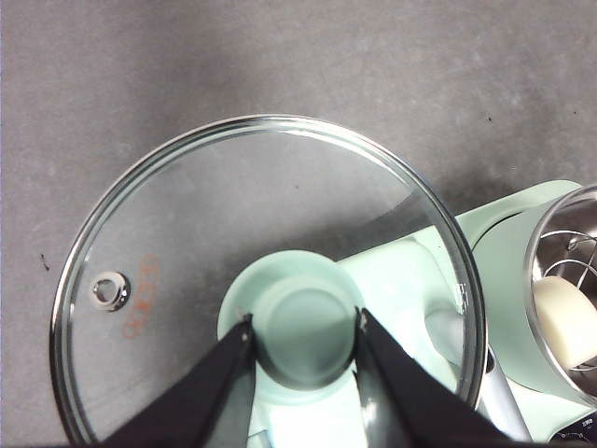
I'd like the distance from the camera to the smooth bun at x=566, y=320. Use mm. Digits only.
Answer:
287
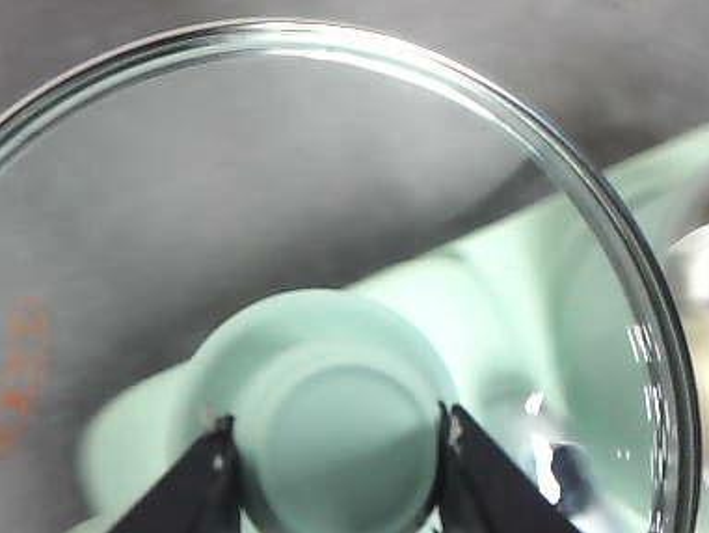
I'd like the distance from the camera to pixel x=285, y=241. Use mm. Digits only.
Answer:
392
